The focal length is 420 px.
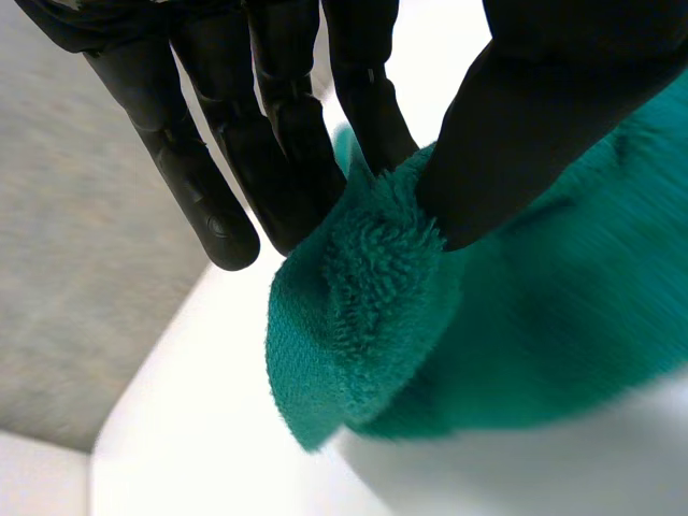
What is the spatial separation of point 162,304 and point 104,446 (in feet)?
0.579

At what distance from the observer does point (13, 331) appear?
46.4cm

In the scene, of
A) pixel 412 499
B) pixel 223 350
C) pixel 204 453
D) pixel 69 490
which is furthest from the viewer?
pixel 69 490

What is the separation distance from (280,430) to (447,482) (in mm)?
130

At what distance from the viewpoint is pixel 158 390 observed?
0.457 metres

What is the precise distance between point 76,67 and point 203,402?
37.6cm

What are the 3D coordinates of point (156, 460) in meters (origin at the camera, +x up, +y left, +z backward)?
(-0.180, 0.170, -0.378)

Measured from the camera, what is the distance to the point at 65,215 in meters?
0.466

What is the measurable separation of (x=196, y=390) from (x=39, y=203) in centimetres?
27.3

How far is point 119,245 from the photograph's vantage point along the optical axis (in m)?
0.500

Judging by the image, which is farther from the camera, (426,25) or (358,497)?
(426,25)

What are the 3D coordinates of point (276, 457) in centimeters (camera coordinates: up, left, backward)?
(-12.3, 4.3, -26.3)

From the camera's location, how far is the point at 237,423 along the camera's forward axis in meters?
0.313

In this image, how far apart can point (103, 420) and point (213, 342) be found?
243 mm

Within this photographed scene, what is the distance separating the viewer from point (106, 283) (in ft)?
1.646

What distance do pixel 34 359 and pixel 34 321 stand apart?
4.5cm

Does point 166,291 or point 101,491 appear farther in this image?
point 166,291

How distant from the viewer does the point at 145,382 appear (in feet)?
1.639

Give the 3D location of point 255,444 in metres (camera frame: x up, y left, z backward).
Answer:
(-0.124, 0.061, -0.284)

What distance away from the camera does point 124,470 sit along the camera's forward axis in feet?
1.376

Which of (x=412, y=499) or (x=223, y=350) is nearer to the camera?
(x=412, y=499)

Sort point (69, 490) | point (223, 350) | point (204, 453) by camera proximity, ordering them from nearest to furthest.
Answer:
point (204, 453), point (223, 350), point (69, 490)

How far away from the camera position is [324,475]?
0.748ft
